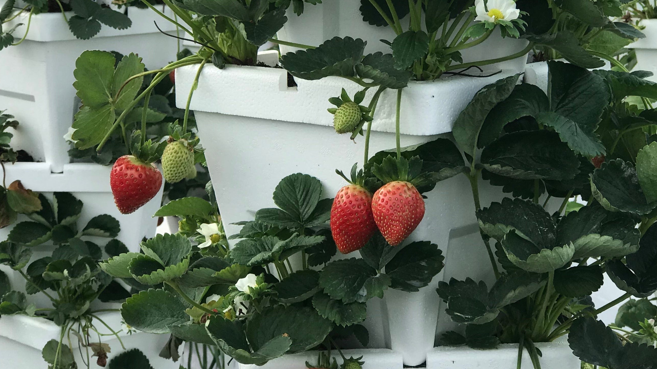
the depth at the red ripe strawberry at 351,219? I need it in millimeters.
around 850 mm
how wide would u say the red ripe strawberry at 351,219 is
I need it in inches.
around 1.1 in
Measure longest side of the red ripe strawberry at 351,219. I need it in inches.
around 1.7 in
